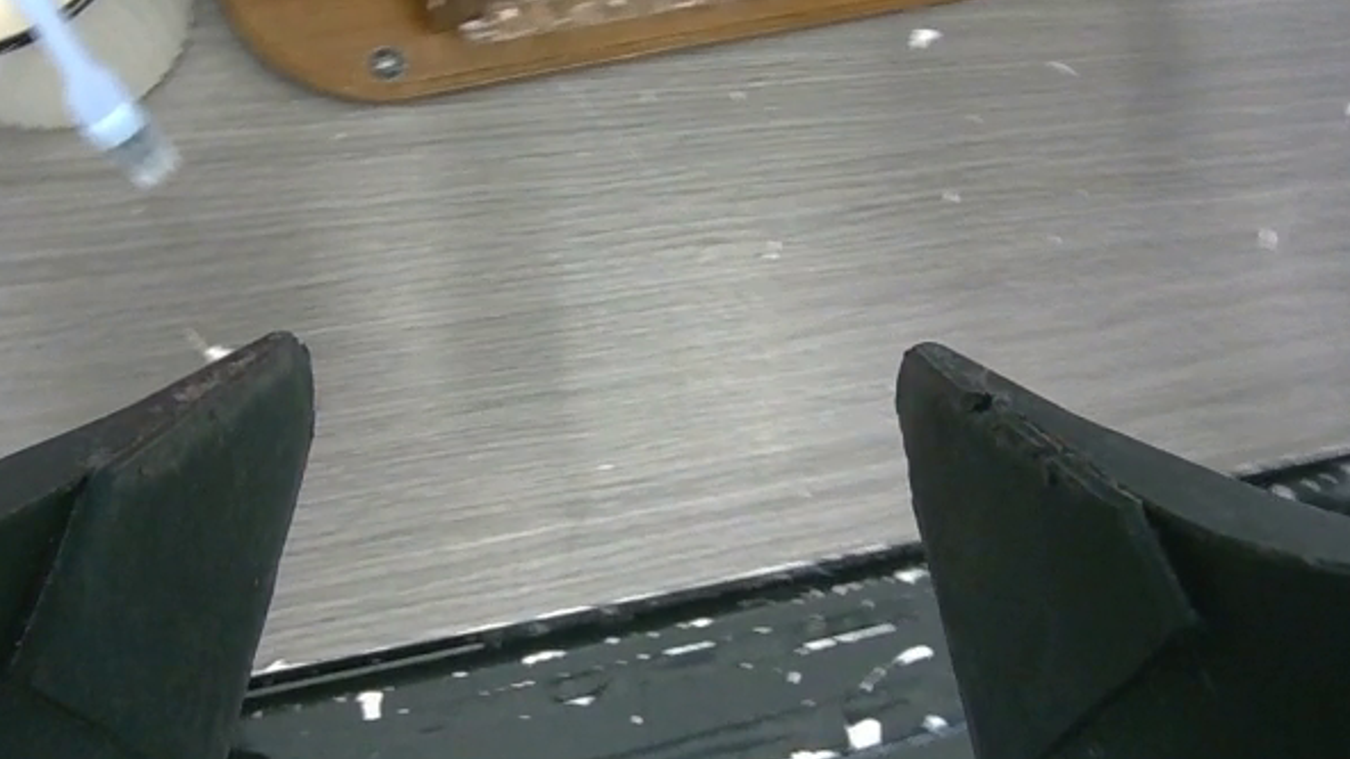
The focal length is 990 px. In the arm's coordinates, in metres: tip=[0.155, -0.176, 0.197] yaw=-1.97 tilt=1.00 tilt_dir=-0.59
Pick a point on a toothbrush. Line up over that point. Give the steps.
Toothbrush: at (103, 110)
Where the gripper would land: (446, 360)
Error right in the picture ≈ -0.079 m
Error up in the picture ≈ 0.045 m
Picture right, in the arm's axes = (cos(yaw), sin(yaw)) = (cos(-1.97), sin(-1.97)) = (-0.389, -0.921)
Picture up, in the arm's axes = (-sin(yaw), cos(yaw)) = (0.921, -0.389)
Move = error right × picture right + error up × picture up = -0.079 × (-0.389, -0.921) + 0.045 × (0.921, -0.389) = (0.072, 0.055) m
New position = tip + move = (0.155, -0.176) + (0.072, 0.055) = (0.227, -0.121) m
Distance to move = √(0.072² + 0.055²) = 0.091 m
Lined up before moving (within 0.02 m)? 0.091 ≥ 0.02, so no
